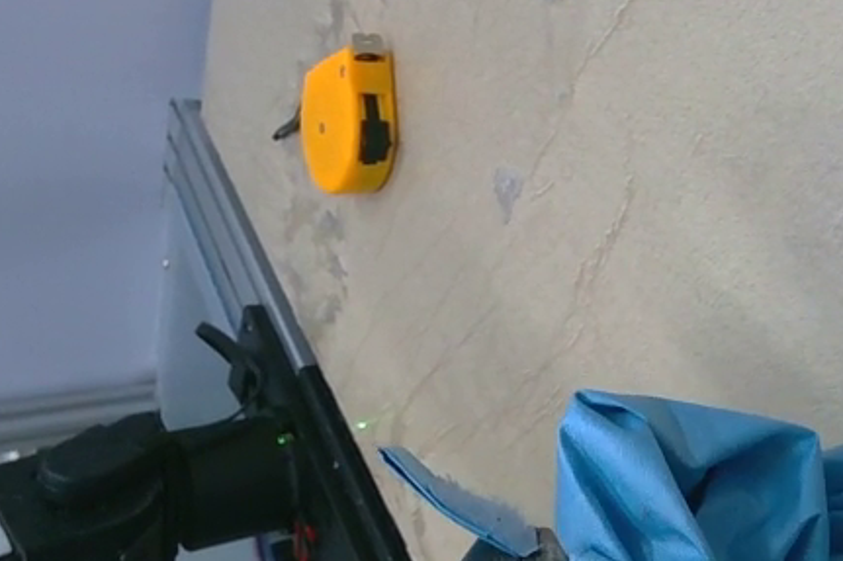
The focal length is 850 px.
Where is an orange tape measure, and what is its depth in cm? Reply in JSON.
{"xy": [353, 122], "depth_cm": 33.6}
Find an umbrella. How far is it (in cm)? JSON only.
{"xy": [785, 513], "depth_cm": 12.5}
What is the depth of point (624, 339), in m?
0.244
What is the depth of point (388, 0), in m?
0.340
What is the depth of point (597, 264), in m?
0.250
